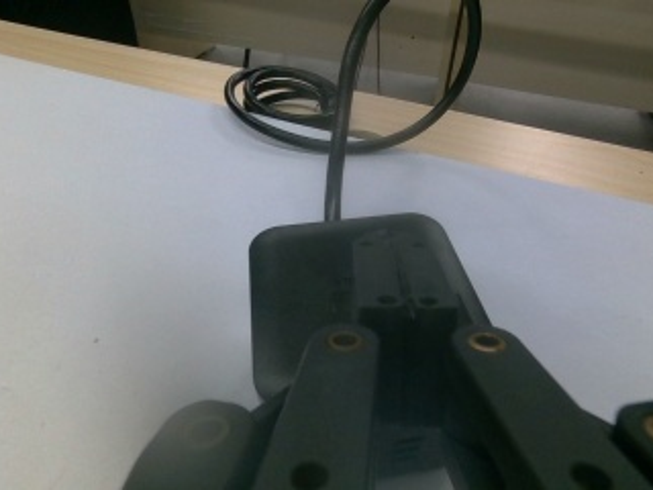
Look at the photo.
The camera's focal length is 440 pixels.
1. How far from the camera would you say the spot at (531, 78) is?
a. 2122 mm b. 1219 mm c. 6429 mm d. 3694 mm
b.
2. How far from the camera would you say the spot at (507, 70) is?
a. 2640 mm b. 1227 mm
b.
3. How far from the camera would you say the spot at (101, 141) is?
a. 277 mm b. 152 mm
a.
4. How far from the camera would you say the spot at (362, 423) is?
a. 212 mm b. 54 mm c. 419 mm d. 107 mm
b.
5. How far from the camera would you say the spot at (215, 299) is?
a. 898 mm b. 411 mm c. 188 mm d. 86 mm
c.
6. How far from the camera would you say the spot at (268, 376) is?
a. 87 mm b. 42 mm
a.
